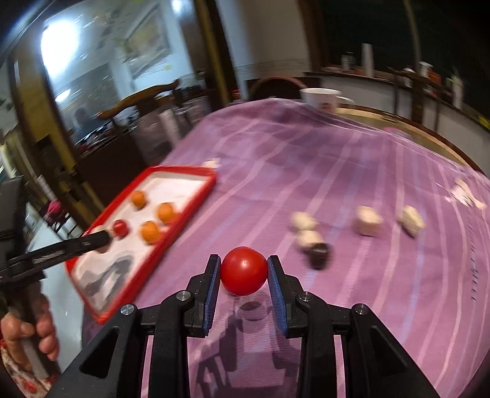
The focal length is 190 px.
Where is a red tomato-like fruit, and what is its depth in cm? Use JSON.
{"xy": [244, 270], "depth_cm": 10.8}
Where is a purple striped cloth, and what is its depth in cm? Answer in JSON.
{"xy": [352, 171], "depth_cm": 28.3}
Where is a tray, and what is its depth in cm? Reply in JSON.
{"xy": [171, 239], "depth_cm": 24.2}
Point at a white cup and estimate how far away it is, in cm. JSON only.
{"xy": [322, 98], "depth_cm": 37.8}
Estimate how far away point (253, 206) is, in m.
0.268
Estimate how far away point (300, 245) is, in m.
0.196
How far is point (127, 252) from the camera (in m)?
0.255
